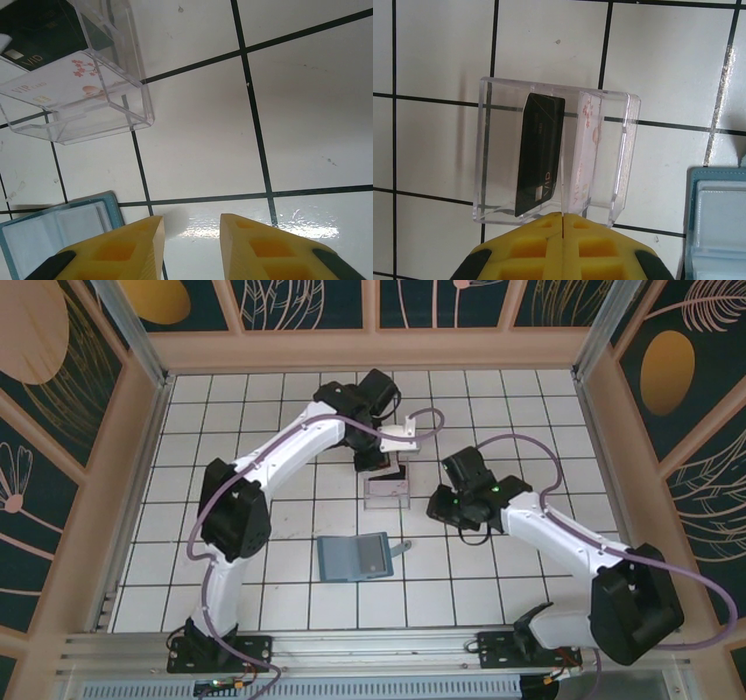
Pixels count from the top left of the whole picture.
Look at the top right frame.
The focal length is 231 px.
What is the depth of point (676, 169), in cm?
20.5
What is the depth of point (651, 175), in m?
0.209
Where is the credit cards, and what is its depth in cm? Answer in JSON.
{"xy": [540, 154], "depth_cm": 17.2}
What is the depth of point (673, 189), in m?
0.208
